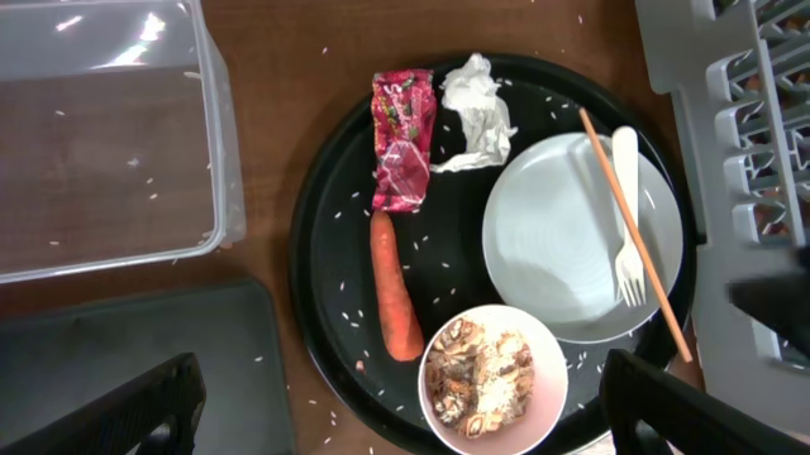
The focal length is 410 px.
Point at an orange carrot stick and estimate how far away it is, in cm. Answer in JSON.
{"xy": [395, 285], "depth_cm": 34.3}
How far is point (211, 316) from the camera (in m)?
0.351
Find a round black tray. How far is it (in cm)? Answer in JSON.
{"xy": [323, 254], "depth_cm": 36.0}
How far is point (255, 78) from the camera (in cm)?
36.8
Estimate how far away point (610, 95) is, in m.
0.377
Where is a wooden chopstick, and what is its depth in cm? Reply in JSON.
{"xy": [633, 228], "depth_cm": 36.1}
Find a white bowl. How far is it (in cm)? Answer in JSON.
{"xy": [547, 381], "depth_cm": 34.3}
